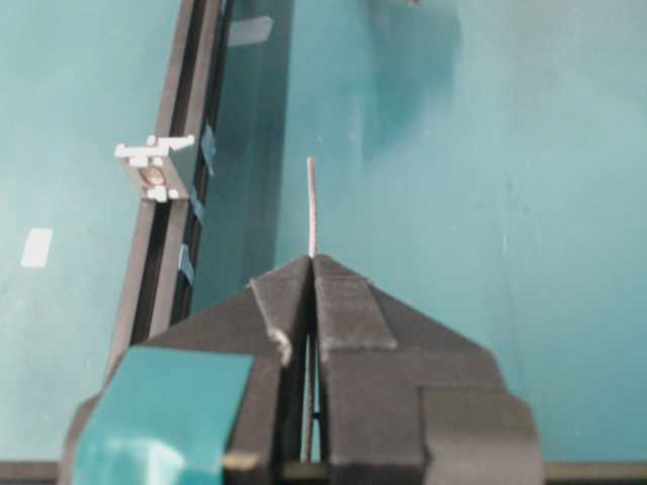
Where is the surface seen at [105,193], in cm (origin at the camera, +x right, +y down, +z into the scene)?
(-10.0, -2.7, 30.7)

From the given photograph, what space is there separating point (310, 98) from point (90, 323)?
0.488ft

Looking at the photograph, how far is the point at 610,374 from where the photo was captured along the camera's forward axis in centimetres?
24.1

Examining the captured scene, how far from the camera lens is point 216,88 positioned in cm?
29.7

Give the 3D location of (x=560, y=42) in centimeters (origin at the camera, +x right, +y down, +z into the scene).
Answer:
(12.0, -10.4, 32.7)

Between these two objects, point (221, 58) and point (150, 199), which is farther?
point (221, 58)

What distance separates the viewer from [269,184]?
30.0cm

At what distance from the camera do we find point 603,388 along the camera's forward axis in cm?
23.9

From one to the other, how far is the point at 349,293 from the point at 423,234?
0.171 meters

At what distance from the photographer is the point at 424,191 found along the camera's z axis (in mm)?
290

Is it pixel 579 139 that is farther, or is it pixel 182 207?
pixel 579 139

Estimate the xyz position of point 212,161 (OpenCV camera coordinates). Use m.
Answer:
(-0.050, -0.043, 0.310)

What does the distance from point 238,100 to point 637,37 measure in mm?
200

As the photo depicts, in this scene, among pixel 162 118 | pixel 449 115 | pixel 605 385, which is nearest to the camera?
pixel 605 385

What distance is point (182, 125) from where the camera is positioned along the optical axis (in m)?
0.275

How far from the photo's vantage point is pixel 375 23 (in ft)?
1.137

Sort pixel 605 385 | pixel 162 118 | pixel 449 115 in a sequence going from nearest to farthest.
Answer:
1. pixel 605 385
2. pixel 162 118
3. pixel 449 115

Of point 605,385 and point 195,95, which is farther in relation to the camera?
point 195,95

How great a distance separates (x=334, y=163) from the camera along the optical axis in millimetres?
303

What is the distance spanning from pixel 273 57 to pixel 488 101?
0.369ft

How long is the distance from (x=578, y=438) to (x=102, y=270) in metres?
0.201

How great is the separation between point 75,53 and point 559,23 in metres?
0.256

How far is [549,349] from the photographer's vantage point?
24.8 cm
